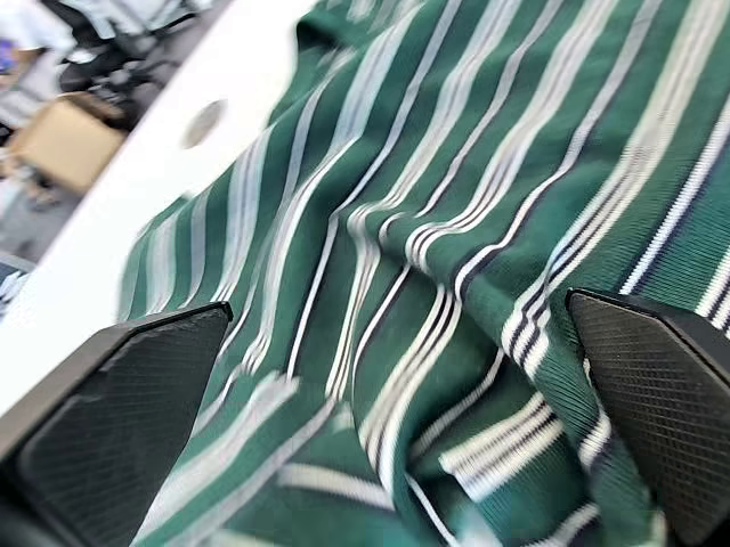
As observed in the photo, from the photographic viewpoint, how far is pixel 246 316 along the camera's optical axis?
7.26 inches

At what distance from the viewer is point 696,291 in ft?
0.288

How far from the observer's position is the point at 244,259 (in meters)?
0.207

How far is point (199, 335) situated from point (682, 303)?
0.398 feet

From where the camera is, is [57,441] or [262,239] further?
[262,239]

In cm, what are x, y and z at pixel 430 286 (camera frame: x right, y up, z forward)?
(2.0, 0.2, 12.5)

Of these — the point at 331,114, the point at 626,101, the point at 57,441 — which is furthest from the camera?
the point at 331,114

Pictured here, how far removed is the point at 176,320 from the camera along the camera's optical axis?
7.8cm

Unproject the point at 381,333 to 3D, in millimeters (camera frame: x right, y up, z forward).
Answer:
(2, -16, 130)

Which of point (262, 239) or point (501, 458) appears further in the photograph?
point (262, 239)

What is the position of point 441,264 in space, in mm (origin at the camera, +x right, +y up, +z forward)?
(23, 9, 118)

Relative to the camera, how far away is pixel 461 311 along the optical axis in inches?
4.36

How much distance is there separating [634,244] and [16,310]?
534 mm

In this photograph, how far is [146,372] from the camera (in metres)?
0.065

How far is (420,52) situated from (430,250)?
0.418ft

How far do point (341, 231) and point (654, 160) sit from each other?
11.9 centimetres

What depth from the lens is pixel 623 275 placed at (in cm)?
9.7

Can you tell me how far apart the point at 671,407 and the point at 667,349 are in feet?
0.034

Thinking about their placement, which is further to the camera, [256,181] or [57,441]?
[256,181]

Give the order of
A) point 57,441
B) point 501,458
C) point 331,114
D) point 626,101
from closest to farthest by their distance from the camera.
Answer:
1. point 57,441
2. point 501,458
3. point 626,101
4. point 331,114

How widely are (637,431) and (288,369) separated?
4.77 inches

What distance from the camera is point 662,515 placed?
0.214 feet

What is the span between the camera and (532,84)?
15.0 centimetres
